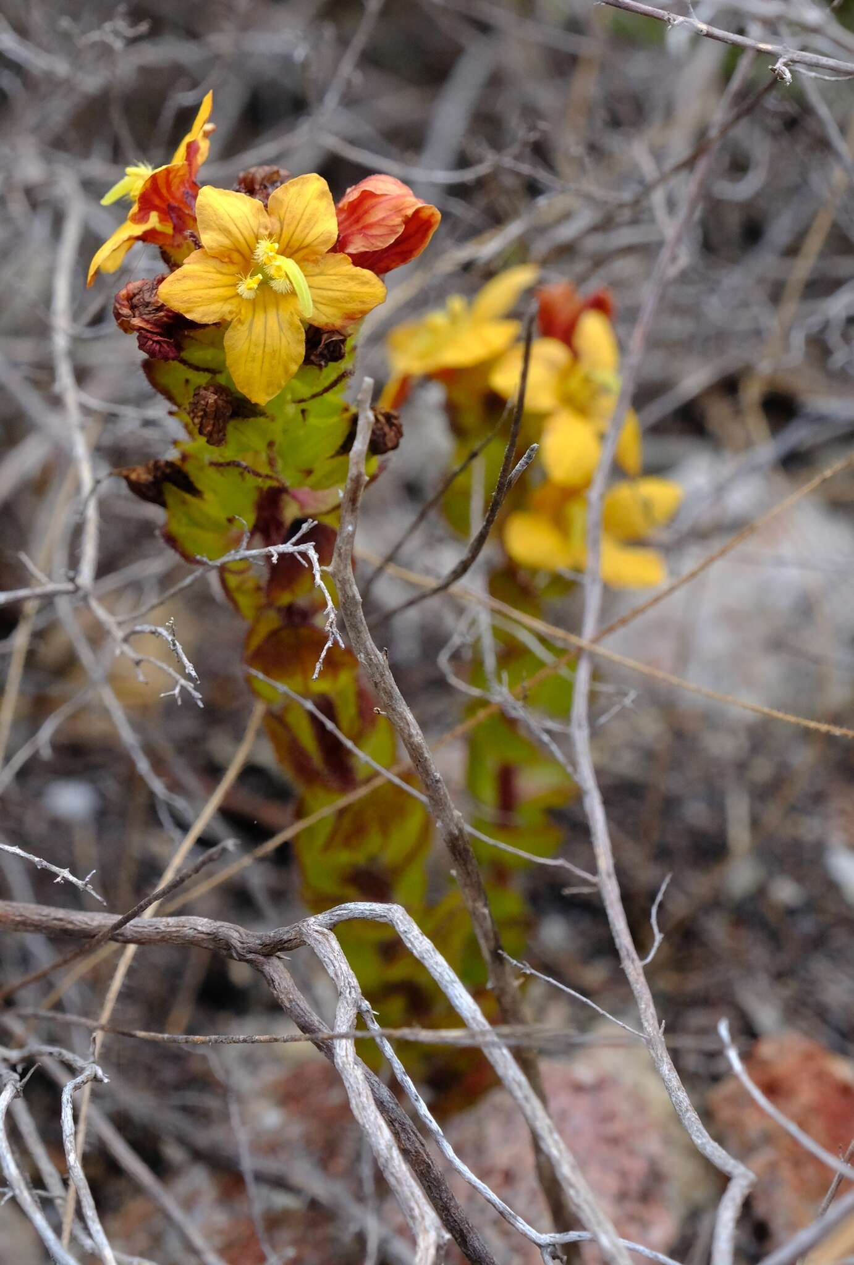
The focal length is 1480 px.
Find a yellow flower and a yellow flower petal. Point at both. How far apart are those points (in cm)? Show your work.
Yellow flower: pixel (270, 278), depth: about 19.0 cm
Yellow flower petal: pixel (264, 344), depth: about 18.8 cm
Offset across the image: about 0.9 cm
Depth offset = 19.0 - 18.8 = 0.2 cm
Total distance = sqrt(offset across the image^2 + depth offset^2) = sqrt(0.9^2 + 0.2^2) = 0.9 cm
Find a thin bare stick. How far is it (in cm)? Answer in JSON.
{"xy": [445, 815], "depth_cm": 19.4}
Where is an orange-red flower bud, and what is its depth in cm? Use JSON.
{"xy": [384, 224], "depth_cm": 19.5}
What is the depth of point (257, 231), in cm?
19.2
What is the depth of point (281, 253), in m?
0.194
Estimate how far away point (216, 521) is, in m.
0.210
